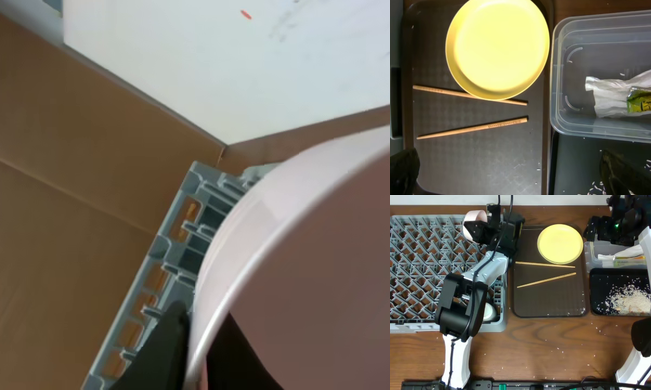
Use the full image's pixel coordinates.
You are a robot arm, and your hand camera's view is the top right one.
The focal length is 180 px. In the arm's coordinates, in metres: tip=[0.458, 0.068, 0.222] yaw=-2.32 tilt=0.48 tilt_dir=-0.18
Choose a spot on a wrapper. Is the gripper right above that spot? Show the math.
Wrapper: pixel (644, 93)
Spot straight below the gripper: (543, 114)
Error right in the picture ~ 0.137 m
Error up in the picture ~ 0.036 m
Picture right, in the arm's axes = (cos(yaw), sin(yaw)) = (cos(-2.32), sin(-2.32)) = (-0.681, -0.732)
Picture up, in the arm's axes = (-sin(yaw), cos(yaw)) = (0.732, -0.681)
Move = error right * picture right + error up * picture up = 0.137 * (-0.681, -0.732) + 0.036 * (0.732, -0.681) = (-0.067, -0.125) m
Goal = tip + move = (0.458, 0.068) + (-0.067, -0.125) = (0.391, -0.057) m
Distance to move = sqrt((-0.067)**2 + (-0.125)**2) = 0.142 m
Lined up (within 0.02 m)? 0.142 >= 0.02, so no
